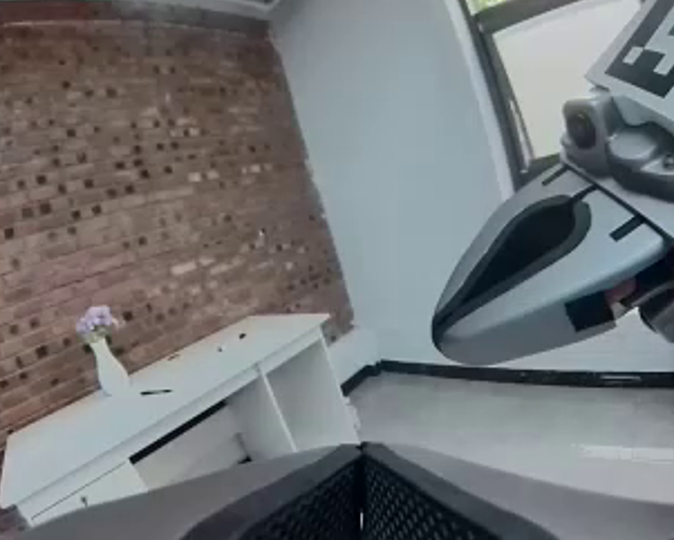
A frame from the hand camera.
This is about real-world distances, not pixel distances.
### Pixel x=487, y=281 from pixel x=549, y=442, distance? Tell me briefly.
Just about 1.55 m.

### Distance of pixel x=363, y=411 from the lens? Tell me briefly.
1.95 m or so.

### Camera-to-pixel x=587, y=326 range? Tell me briefly.
The depth is 0.12 m.

### Distance of pixel x=191, y=77 relative to pixel x=363, y=411? Tell me briefly.
My estimate is 2.16 m.

### i need the depth for pixel x=90, y=285
Tell me briefly.
About 1.29 m from the camera.

